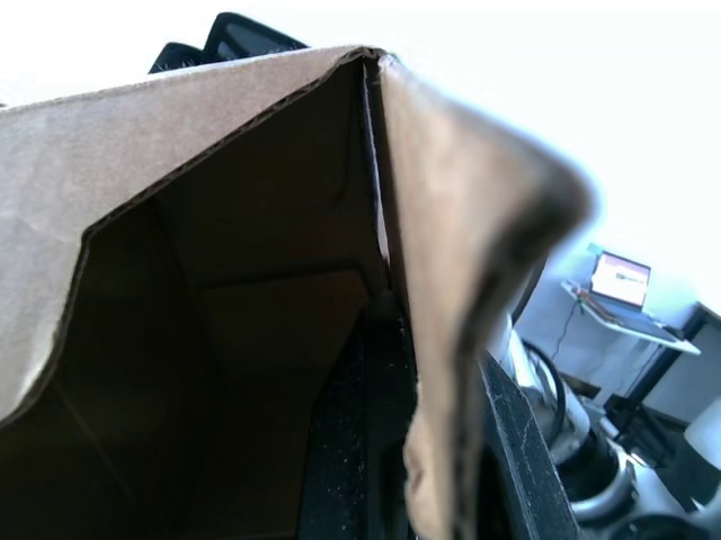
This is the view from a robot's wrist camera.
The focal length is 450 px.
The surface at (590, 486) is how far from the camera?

That's 0.282 m.

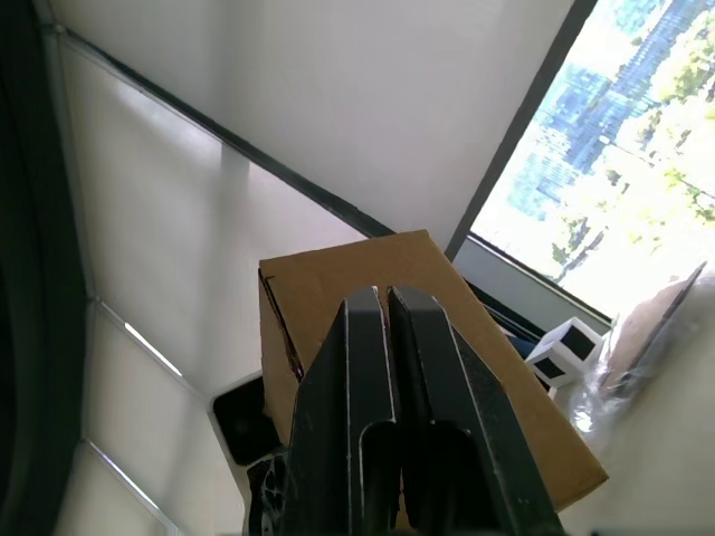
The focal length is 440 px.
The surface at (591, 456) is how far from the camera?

That's 0.110 m.

